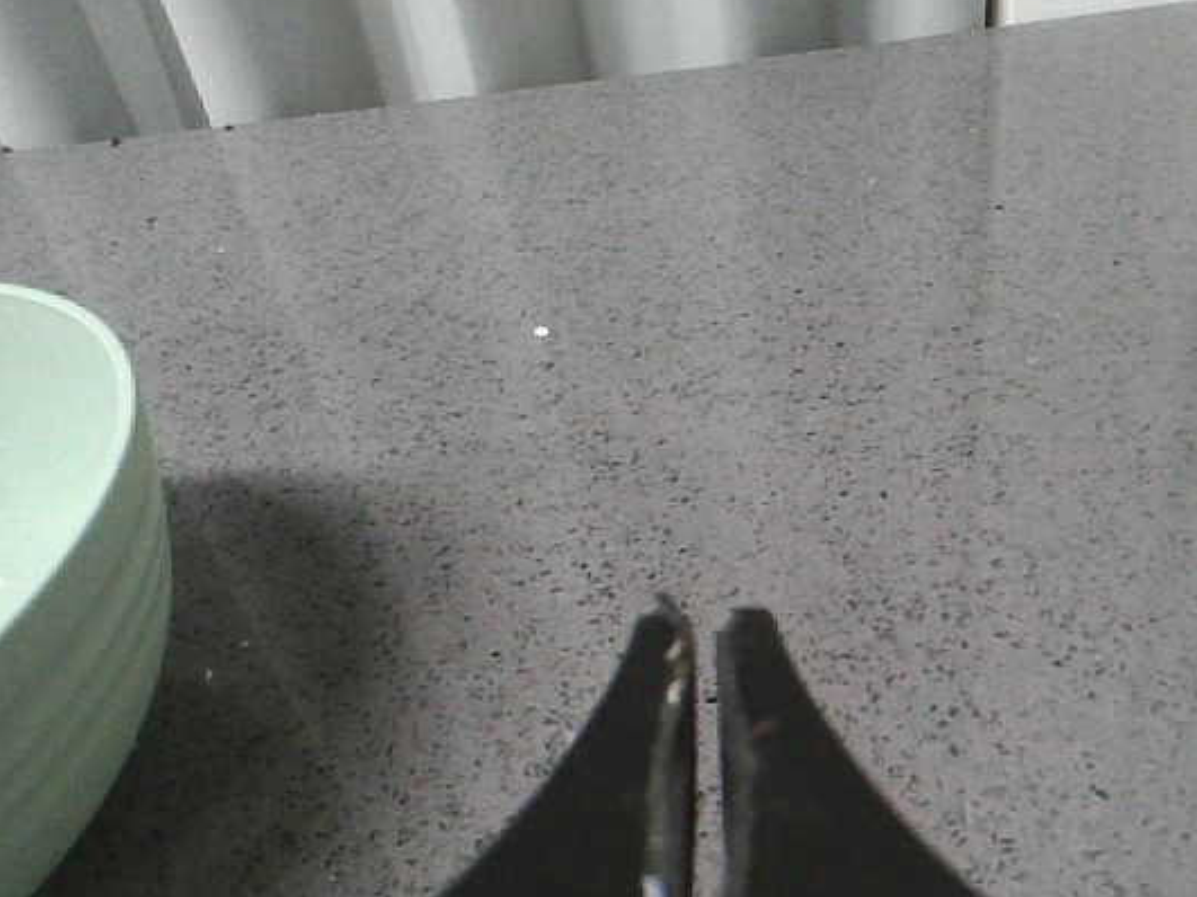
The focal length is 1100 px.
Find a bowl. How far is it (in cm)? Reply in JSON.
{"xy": [39, 620], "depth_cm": 19.1}
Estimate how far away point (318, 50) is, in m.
0.638
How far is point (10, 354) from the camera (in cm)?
28.6
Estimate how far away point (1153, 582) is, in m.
0.287
